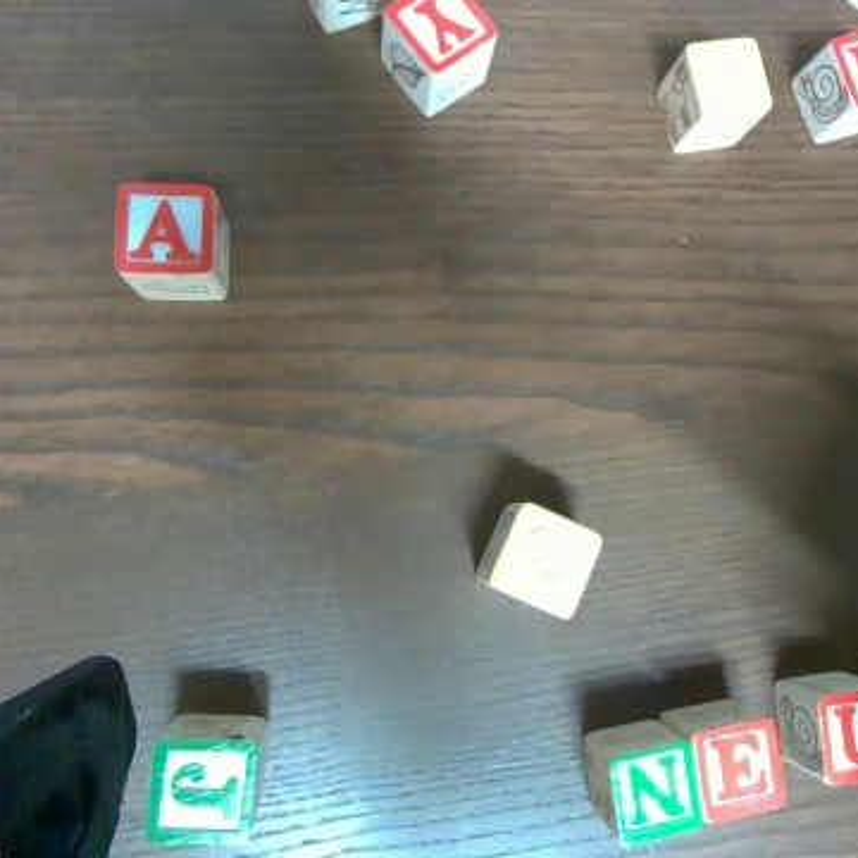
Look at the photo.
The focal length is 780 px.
If the plain-faced cube at <713, 91> is to end up where the green-lettered cube at <210, 761> is now, must it go right or left in the camera view?
=> left
Of left or right, which half of the picture contains the green-lettered cube at <210, 761>?
=> left
Would moving the gripper left in the camera's view bring it closer to the plain-faced cube at <713, 91>?
=> no
Rotating the picture 90 degrees counterclockwise, which would sit farther left, the plain-faced cube at <713, 91> or the green-lettered cube at <210, 761>?
=> the plain-faced cube
